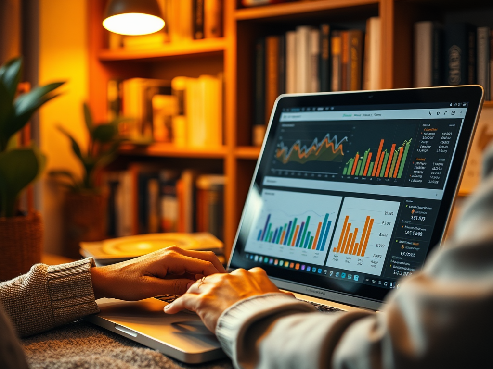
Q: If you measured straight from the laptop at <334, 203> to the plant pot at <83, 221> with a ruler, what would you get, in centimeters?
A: 83.7 cm.
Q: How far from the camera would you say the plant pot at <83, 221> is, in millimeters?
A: 1526 mm.
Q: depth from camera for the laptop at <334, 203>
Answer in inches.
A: 31.3 in.
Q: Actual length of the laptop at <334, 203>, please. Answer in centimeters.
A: 41.2 cm.
